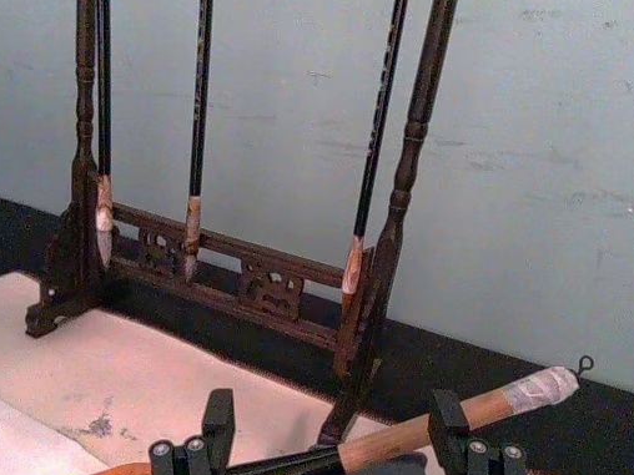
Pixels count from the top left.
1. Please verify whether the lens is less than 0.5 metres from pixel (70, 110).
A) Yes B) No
B
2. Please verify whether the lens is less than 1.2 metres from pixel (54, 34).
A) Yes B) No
A
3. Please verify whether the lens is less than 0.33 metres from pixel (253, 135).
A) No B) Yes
A
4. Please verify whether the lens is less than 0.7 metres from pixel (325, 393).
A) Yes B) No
A
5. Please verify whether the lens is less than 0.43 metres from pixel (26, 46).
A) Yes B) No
B
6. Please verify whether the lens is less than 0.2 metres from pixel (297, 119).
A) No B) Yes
A
